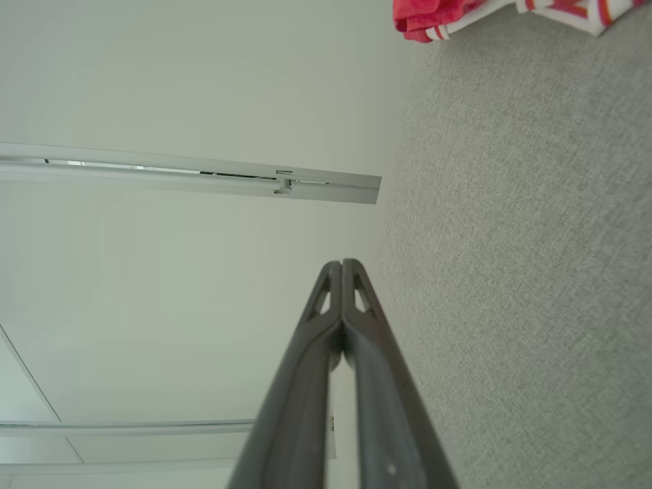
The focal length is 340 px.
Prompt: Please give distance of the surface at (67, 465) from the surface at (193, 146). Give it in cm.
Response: Around 135.2 cm.

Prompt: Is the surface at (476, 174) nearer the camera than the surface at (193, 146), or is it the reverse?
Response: That's the surface at (476, 174).

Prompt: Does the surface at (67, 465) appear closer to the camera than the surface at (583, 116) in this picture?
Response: no

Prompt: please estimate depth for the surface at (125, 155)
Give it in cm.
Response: Depth: 66.0 cm.

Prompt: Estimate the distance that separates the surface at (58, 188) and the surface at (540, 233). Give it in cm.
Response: Somewhere around 83.4 cm.

